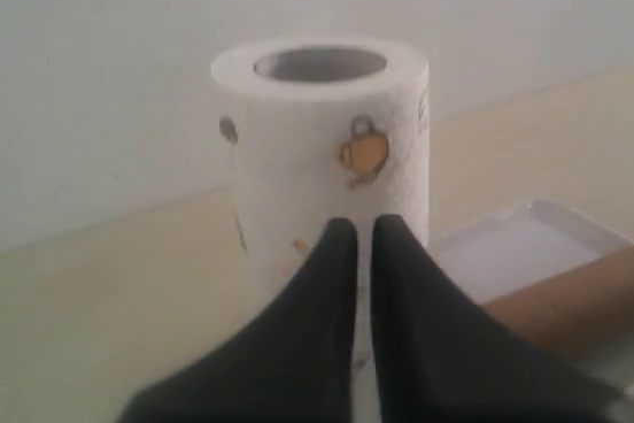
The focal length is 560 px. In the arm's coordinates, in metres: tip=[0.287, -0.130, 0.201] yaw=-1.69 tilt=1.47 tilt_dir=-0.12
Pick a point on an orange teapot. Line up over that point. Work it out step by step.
Orange teapot: pixel (364, 152)
Going straight down, the gripper lands: below the image
Offset right in the image ~ -0.001 m
Offset up in the image ~ 0.071 m
Image right, in the arm's axes = (cos(yaw), sin(yaw)) = (cos(-1.69), sin(-1.69)) = (-0.119, -0.993)
Image up, in the arm's axes = (-sin(yaw), cos(yaw)) = (0.993, -0.119)
Move = offset right * image right + offset up * image up = -0.001 * (-0.119, -0.993) + 0.071 * (0.993, -0.119) = (0.071, -0.007) m
Target = tip + move = (0.287, -0.130) + (0.071, -0.007) = (0.358, -0.137) m
Length of the move = sqrt(0.071**2 + (-0.007)**2) = 0.071 m
Lined up before moving (within 0.02 m)? 0.071 >= 0.02, so no
